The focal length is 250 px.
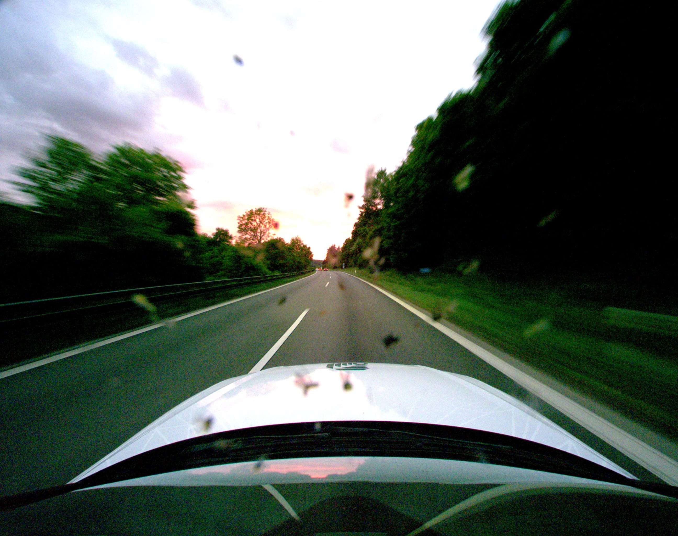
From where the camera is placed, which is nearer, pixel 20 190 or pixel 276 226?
pixel 20 190

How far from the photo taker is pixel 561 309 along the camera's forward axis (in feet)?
17.9

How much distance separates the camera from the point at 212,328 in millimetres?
6506

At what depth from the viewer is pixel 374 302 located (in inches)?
422

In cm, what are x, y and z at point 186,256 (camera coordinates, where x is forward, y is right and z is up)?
(1791, -1114, 69)

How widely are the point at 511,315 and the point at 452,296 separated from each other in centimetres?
416

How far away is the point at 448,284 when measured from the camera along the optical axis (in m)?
14.2

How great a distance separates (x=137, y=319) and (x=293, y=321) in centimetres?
450

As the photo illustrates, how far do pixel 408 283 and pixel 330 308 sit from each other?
10.7 metres

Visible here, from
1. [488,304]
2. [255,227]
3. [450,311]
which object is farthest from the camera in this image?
[255,227]

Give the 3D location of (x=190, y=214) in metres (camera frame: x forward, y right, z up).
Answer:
(17.58, -10.65, 3.58)

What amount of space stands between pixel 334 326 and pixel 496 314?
155 inches

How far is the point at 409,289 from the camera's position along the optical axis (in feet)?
47.3

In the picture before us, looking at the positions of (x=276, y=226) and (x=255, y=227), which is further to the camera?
(x=276, y=226)

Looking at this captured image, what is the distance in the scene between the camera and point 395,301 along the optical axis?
11.0 metres

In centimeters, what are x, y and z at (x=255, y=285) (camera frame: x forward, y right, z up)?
(1791, -620, -131)

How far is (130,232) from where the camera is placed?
11677mm

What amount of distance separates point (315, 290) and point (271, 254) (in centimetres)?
4239

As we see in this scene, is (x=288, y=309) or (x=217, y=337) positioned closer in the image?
(x=217, y=337)

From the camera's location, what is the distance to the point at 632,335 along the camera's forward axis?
3789 millimetres

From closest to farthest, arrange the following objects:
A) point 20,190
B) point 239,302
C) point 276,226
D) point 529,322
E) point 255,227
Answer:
point 529,322
point 239,302
point 20,190
point 255,227
point 276,226

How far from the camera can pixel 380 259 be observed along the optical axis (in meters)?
37.7

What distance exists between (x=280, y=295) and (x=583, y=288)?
1257cm
